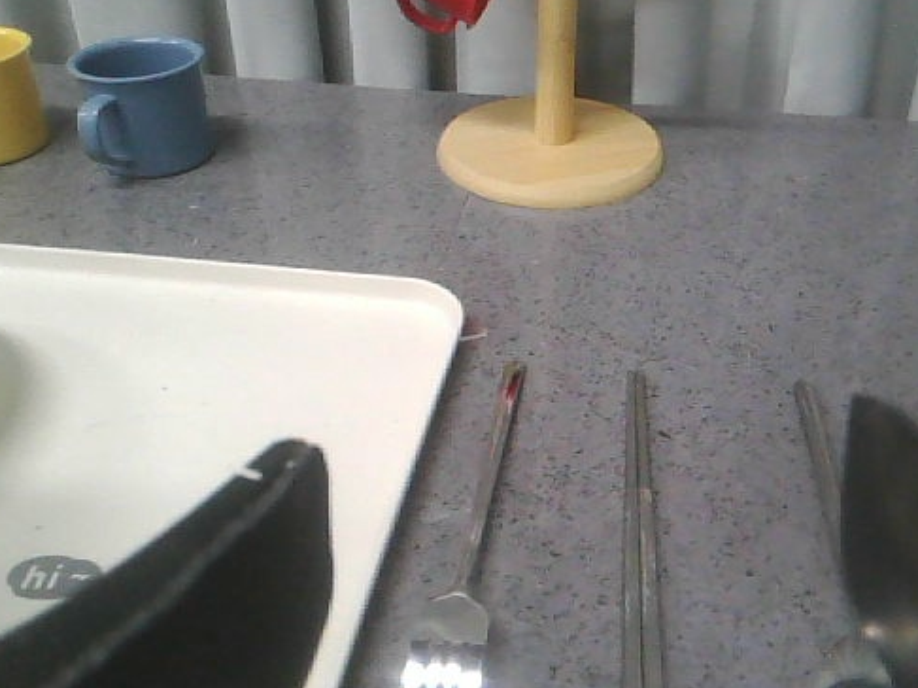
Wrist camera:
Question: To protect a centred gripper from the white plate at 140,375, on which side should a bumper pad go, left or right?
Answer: left

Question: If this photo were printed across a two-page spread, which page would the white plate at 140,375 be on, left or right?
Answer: left

